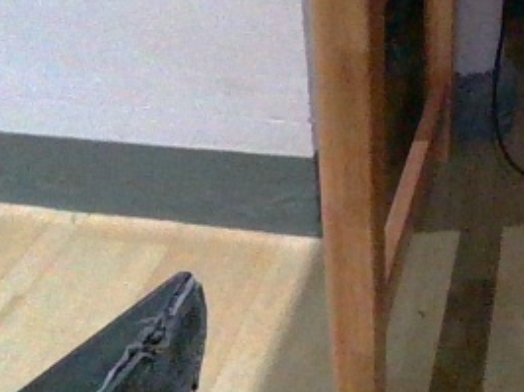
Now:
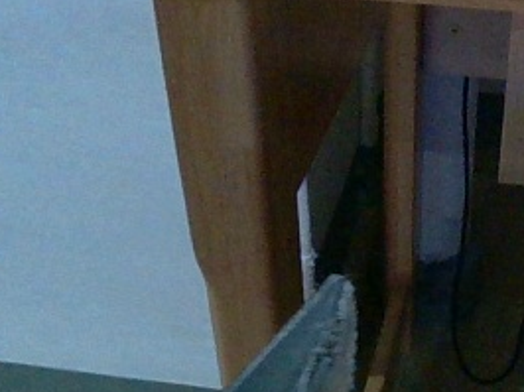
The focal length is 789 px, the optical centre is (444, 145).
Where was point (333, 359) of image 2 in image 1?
on the gripper
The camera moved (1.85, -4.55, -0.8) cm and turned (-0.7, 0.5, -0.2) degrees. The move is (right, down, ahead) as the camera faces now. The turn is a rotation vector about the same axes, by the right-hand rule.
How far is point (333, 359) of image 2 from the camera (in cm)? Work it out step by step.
Same point in image 1: it moves with the camera, so can't triangulate
Estimated depth ≈ 8.5 cm
